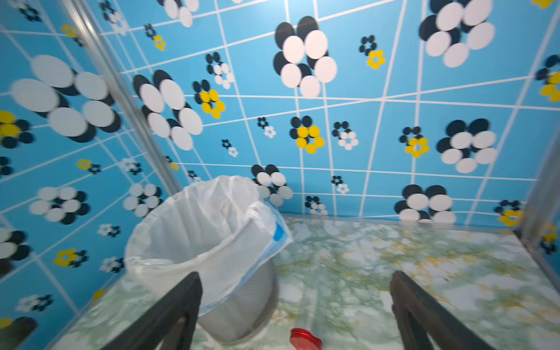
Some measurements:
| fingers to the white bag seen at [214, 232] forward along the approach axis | 30.5 centimeters. |
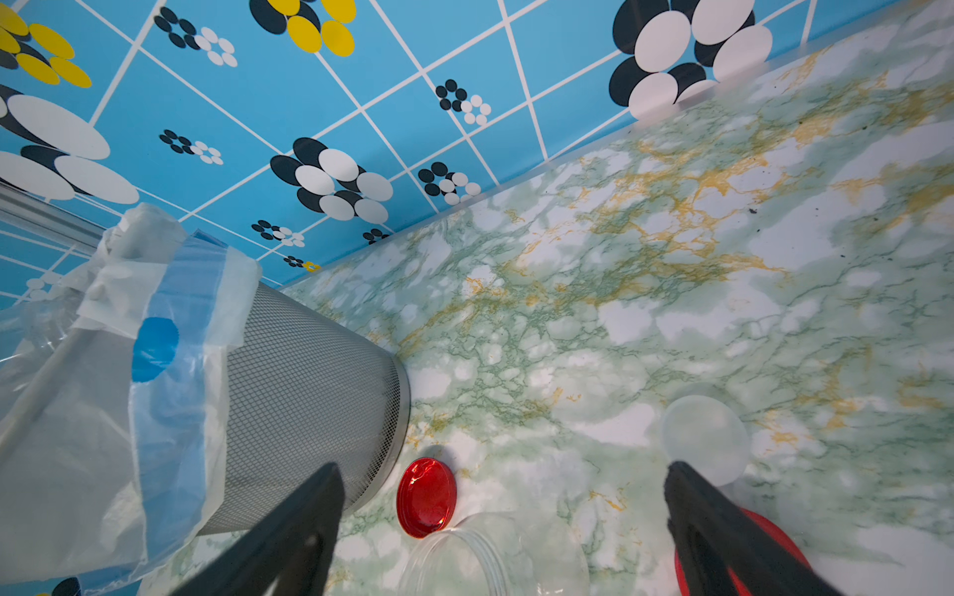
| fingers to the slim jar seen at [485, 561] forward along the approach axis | 3.1 centimeters. |
